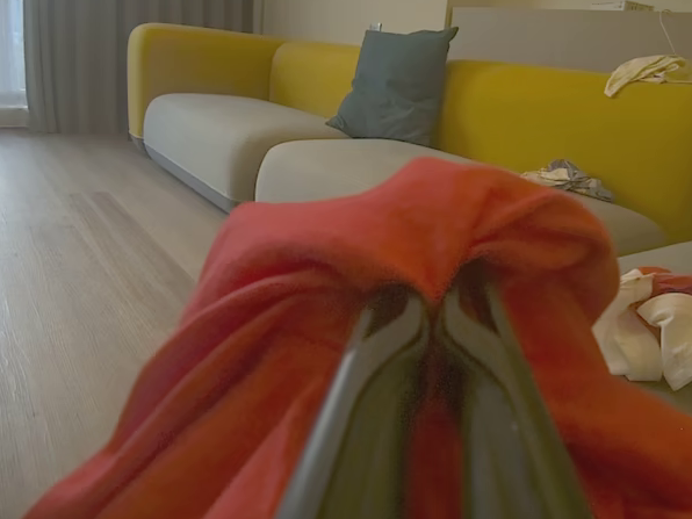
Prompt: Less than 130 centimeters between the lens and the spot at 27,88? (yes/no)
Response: No.

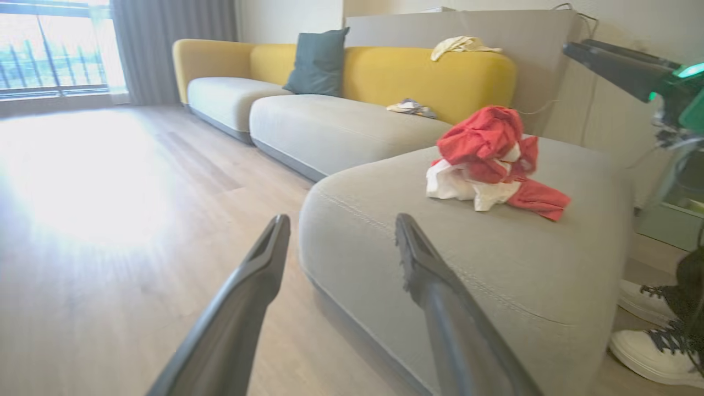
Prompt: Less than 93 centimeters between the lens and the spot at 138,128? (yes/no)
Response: No.

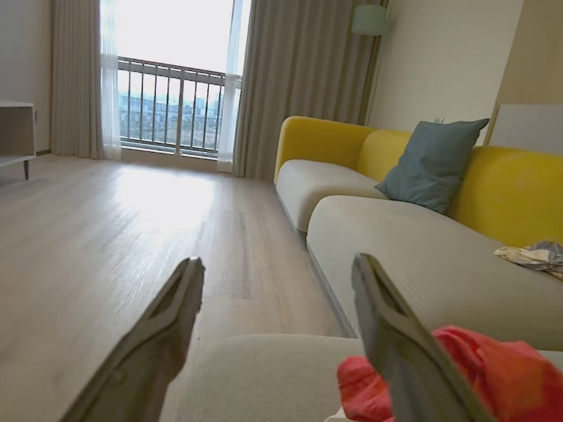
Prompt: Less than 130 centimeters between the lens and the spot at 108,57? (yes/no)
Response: No.

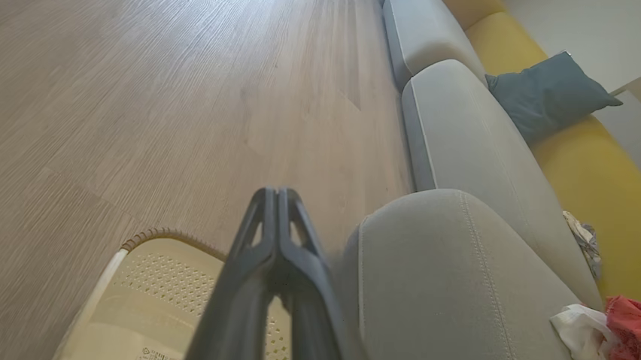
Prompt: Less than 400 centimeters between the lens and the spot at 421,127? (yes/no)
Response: Yes.

